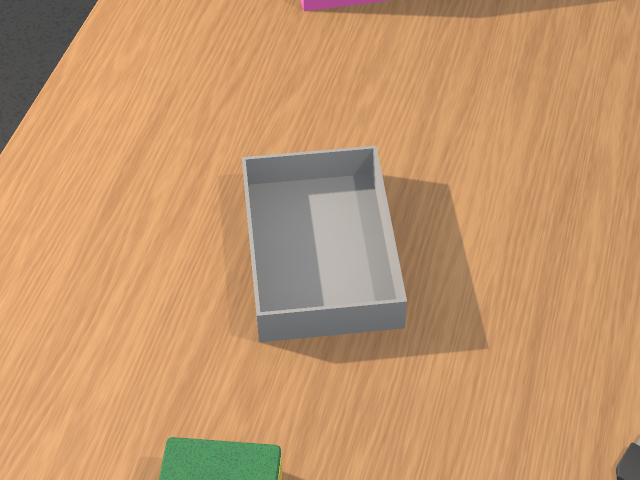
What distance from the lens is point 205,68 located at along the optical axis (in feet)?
2.975

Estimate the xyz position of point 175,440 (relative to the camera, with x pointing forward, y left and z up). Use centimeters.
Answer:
(66.4, 8.2, -11.4)

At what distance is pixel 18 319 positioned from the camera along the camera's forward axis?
756 mm

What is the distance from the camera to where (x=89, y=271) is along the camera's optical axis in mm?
781

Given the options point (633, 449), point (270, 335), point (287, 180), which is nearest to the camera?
point (633, 449)

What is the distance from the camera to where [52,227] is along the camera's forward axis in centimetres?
80.5

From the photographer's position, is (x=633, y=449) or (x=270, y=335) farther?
(x=270, y=335)

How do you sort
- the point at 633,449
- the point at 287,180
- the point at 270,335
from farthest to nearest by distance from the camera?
the point at 287,180
the point at 270,335
the point at 633,449

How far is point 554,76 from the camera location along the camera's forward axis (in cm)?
89.7

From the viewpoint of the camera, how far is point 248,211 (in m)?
0.775

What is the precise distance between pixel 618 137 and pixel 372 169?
0.186m

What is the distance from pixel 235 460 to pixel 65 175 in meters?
0.283

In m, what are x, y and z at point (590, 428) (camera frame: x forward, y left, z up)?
(0.701, -0.163, -0.113)

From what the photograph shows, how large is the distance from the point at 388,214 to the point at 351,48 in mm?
201

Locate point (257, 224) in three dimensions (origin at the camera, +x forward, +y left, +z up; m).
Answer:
(0.801, 0.043, 0.011)

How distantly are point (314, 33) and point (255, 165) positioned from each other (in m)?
0.171

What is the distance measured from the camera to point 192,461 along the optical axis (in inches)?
25.79

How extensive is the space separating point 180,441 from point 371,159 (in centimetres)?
25.8

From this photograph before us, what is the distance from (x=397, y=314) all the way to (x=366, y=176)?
0.432ft

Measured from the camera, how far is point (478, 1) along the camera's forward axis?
0.955 metres

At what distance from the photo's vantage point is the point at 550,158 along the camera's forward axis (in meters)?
0.842

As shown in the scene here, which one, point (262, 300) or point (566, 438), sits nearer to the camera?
point (566, 438)

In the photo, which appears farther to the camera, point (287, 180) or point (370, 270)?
point (287, 180)
